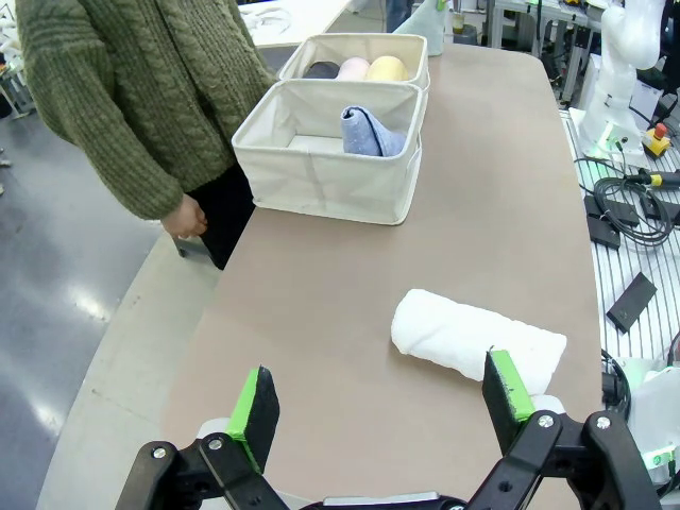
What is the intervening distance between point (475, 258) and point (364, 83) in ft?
1.198

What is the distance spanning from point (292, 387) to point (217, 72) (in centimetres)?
54.8

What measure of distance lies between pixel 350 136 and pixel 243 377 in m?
0.365

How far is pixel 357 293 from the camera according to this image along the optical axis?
1.831ft

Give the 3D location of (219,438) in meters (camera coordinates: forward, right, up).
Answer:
(0.095, -0.033, -0.050)

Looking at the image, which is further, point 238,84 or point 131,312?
point 131,312

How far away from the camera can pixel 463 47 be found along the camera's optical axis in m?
0.993

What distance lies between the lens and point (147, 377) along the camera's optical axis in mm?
1429

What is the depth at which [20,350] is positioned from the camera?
156.9cm

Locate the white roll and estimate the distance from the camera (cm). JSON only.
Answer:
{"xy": [478, 338], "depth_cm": 42.3}

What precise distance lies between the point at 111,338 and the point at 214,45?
1.482 metres

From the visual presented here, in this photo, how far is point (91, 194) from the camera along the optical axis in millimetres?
2238

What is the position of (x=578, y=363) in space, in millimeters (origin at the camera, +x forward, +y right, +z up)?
(450, 335, -146)

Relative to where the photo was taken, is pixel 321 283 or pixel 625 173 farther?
pixel 625 173

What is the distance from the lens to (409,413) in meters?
0.450

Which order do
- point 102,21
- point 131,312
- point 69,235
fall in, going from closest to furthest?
point 102,21, point 131,312, point 69,235

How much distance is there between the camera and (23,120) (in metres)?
3.420

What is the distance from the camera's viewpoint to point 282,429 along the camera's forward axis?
1.488 ft
